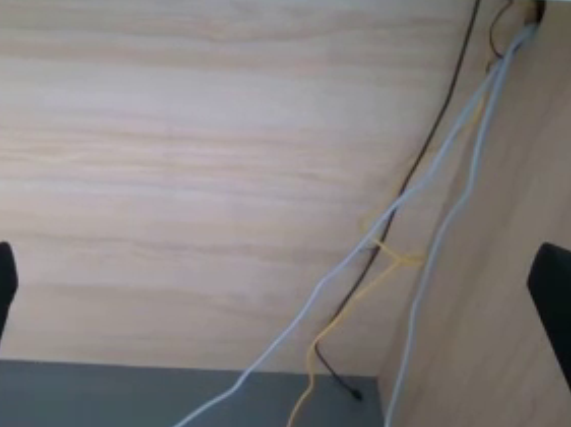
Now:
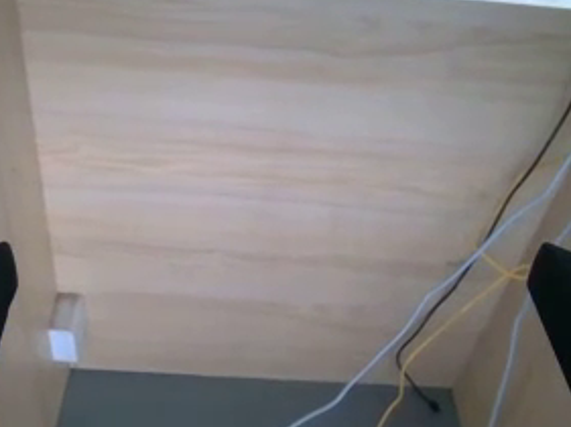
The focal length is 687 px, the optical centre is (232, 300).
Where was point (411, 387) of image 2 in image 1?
[331, 376]
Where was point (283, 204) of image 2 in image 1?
[182, 192]
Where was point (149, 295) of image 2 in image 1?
[61, 285]
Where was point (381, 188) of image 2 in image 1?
[276, 175]
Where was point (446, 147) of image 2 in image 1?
[335, 133]
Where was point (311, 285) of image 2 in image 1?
[221, 274]
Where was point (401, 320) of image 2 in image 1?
[315, 308]
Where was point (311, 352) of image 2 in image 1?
[231, 341]
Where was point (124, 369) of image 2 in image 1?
[48, 359]
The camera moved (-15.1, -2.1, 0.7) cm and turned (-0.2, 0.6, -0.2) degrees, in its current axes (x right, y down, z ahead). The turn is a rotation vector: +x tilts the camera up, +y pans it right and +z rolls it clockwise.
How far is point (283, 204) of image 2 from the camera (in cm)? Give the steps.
Match in image 1: (182, 192)
Lens distortion: small
With the camera's turn undone = (182, 192) rotated by (0.2, -0.6, 0.2) degrees = (175, 189)
Shift in x = 175 - 283 = -108 px
Pixels from centre = 175 - 232 = -57 px
Depth = (focal length × move right - pixels from centre × move ahead) / shift = (687 × (-15.1) - (-57) × 0.7) / (-108) = (-10373.7 - (-39.9)) / (-108) = -10333.8 / (-108) = 95.7 cm
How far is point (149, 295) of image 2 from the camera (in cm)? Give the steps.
Match in image 1: (61, 285)
Lens distortion: small
With the camera's turn undone = (61, 285) rotated by (0.2, -0.6, 0.2) degrees = (53, 282)
Shift in x = 53 - 149 = -96 px
Pixels from centre = 53 - 232 = -179 px
Depth = (focal length × move right - pixels from centre × move ahead) / shift = (687 × (-15.1) - (-179) × 0.7) / (-96) = (-10373.7 - (-125.3)) / (-96) = -10248.4 / (-96) = 106.8 cm
